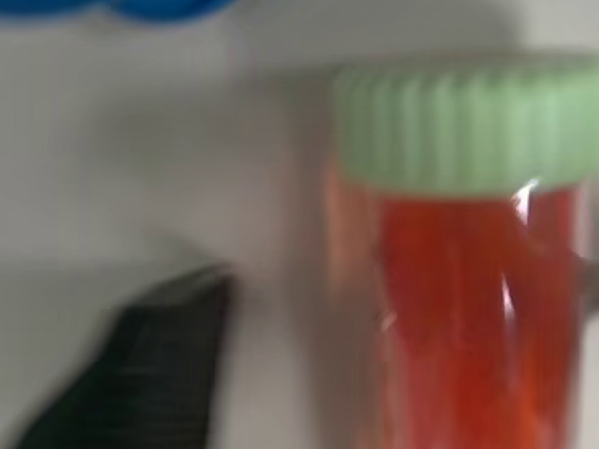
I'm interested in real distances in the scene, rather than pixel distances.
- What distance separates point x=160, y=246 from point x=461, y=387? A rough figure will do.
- 2 in
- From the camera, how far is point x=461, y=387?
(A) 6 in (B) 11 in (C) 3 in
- C
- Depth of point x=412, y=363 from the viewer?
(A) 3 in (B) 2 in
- A
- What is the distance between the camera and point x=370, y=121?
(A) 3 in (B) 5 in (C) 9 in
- A
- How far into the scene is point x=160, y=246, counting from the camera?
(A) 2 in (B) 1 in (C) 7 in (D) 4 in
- D
